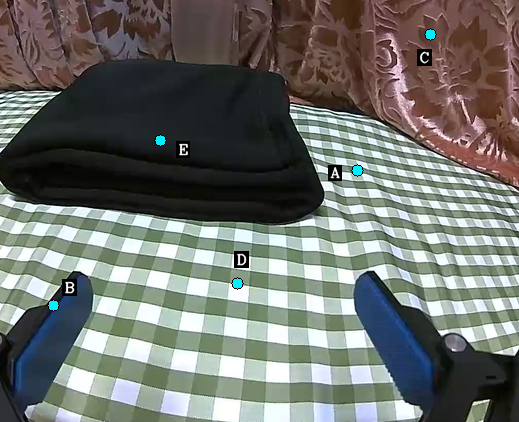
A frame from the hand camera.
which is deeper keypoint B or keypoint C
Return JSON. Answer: {"result": "keypoint C"}
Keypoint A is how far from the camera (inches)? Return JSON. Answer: {"result_in": 14.6}
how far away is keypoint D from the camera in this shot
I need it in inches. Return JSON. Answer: {"result_in": 9.0}
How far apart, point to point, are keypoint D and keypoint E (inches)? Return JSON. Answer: {"result_in": 5.0}
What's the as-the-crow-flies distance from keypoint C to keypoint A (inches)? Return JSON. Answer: {"result_in": 9.0}
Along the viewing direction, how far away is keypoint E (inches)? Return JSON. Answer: {"result_in": 9.4}
